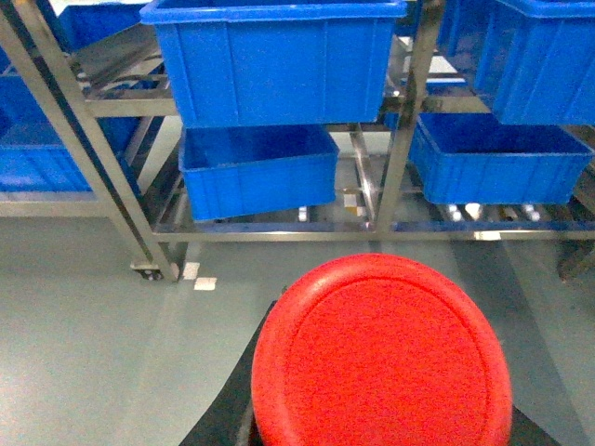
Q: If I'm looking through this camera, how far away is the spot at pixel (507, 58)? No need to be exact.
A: 22 inches
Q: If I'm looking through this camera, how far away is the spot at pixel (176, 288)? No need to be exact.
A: 50 inches
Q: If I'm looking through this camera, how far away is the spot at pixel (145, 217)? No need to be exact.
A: 39 inches
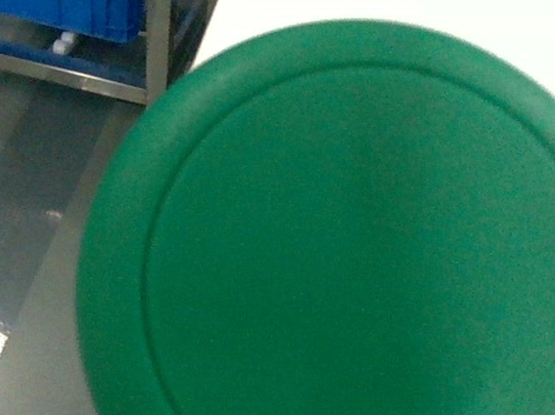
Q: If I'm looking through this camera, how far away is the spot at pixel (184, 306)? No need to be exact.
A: 3 inches
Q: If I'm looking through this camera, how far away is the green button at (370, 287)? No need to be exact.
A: 3 inches
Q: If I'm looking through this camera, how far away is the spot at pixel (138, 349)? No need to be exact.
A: 3 inches
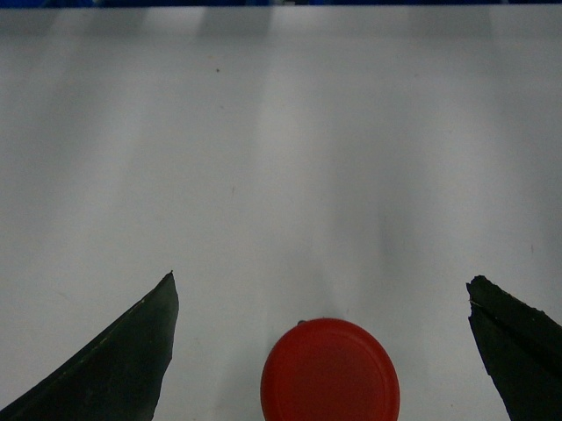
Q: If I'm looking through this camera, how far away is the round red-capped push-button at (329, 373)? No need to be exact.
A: 4 inches
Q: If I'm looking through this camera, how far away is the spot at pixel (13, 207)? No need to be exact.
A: 8 inches
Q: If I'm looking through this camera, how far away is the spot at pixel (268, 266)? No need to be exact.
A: 7 inches
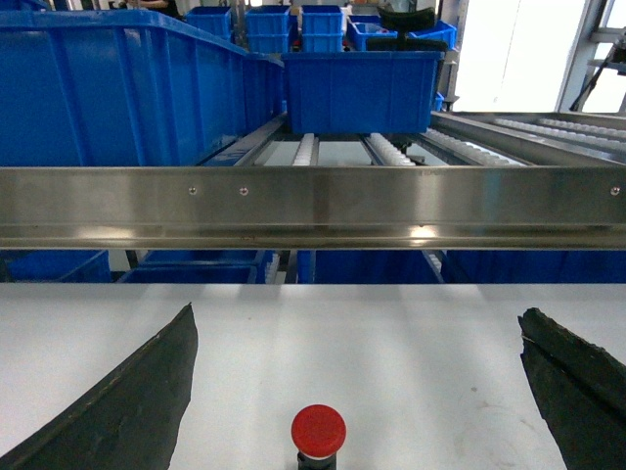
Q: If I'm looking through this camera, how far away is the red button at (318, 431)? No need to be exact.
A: 11 inches
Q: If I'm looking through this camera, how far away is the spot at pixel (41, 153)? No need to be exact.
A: 17 inches
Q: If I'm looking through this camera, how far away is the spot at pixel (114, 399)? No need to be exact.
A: 3 inches
